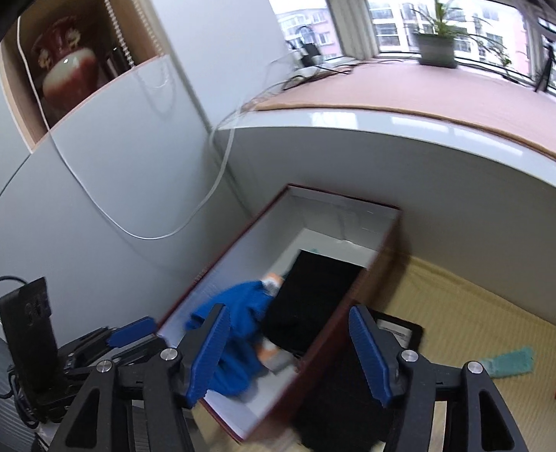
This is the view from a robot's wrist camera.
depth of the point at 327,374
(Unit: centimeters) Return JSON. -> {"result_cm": 21.2}
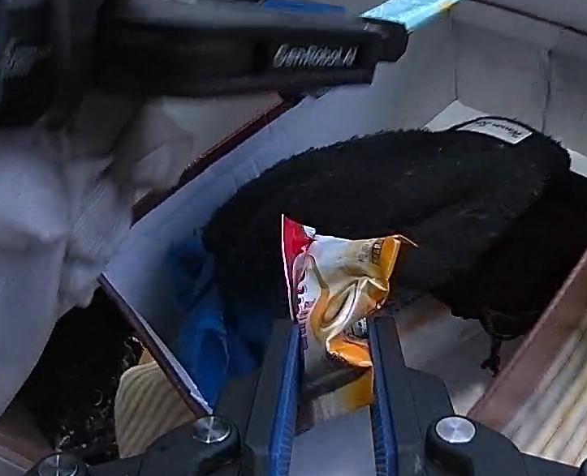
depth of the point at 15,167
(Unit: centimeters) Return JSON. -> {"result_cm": 12.1}
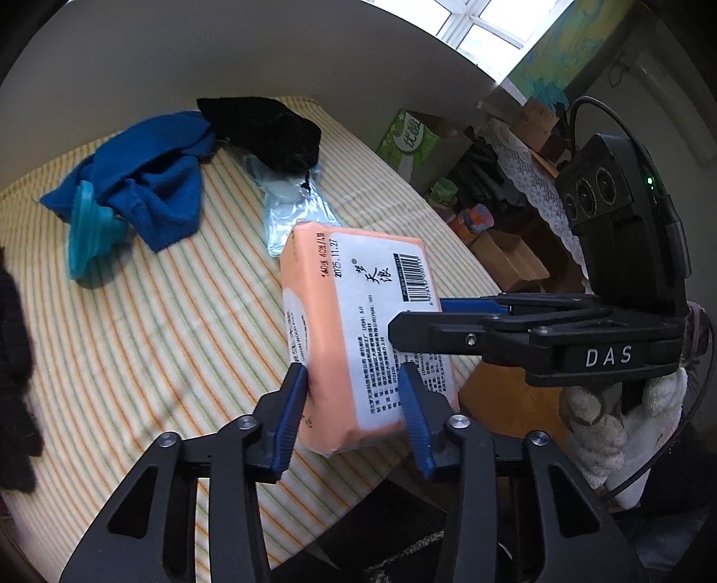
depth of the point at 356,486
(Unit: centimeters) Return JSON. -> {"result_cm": 13.3}
